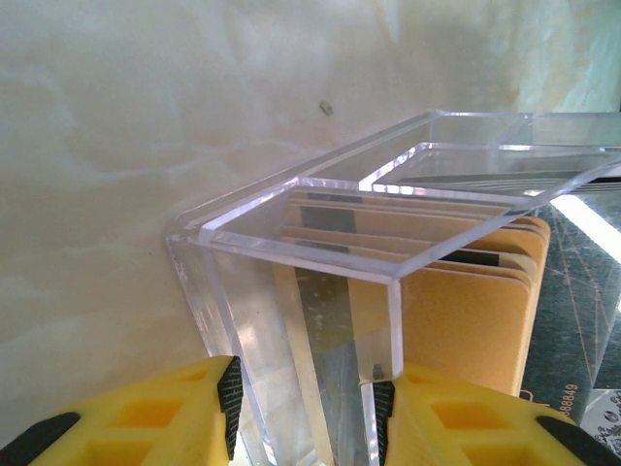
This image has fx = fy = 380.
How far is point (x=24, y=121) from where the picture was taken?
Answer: About 0.061 meters
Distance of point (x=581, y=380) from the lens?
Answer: About 0.097 meters
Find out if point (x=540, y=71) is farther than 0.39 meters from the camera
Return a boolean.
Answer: False
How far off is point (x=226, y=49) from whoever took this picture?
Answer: About 0.078 meters
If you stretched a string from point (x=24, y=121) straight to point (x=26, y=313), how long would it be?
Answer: About 0.034 meters
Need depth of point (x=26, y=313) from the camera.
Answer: About 0.069 meters
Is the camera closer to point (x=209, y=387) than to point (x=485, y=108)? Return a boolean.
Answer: True
